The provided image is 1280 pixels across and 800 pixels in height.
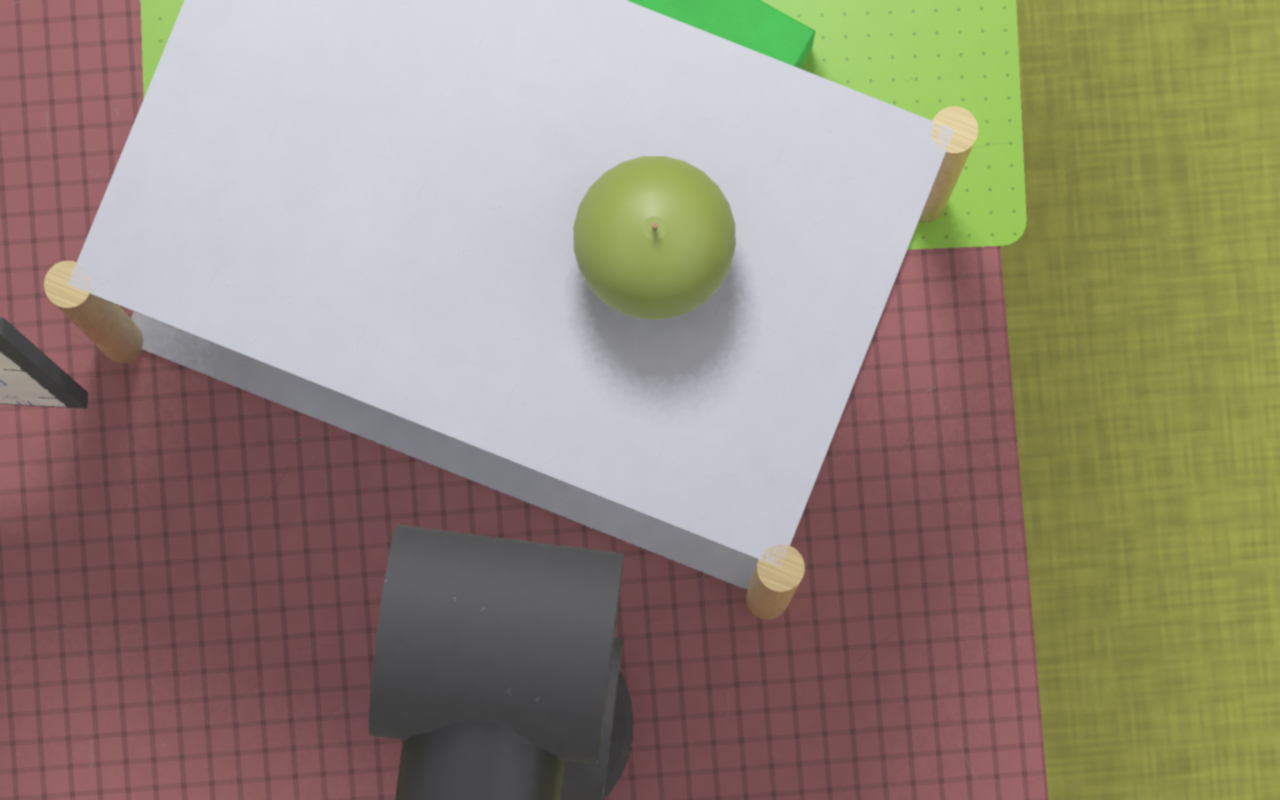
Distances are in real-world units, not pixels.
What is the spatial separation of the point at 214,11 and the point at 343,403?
0.29 meters

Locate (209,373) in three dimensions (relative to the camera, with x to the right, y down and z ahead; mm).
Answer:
(-216, -13, 2558)

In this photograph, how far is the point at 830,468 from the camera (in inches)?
100.74

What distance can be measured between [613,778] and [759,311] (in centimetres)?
30.5

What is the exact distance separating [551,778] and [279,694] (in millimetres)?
544

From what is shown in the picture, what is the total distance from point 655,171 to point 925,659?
0.39 metres

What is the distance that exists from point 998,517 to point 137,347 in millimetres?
438

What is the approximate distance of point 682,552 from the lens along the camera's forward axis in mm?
2549

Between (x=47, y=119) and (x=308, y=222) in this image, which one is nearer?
(x=308, y=222)

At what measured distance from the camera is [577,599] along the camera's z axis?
200.0 cm

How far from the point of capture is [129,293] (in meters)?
2.32

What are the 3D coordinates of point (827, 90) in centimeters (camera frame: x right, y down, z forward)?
(8.5, -14.1, 232.7)

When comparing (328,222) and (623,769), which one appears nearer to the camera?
(328,222)

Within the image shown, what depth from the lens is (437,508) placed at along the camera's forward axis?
255.7 centimetres

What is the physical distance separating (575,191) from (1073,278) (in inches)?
36.71

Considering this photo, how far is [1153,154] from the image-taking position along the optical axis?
3.21 m

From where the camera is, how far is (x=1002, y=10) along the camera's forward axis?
2580mm

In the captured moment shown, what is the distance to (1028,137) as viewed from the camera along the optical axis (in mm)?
3213

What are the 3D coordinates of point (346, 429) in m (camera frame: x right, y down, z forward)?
(-0.147, 0.015, 2.555)

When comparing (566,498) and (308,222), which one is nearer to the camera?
(308,222)

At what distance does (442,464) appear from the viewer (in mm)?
2553
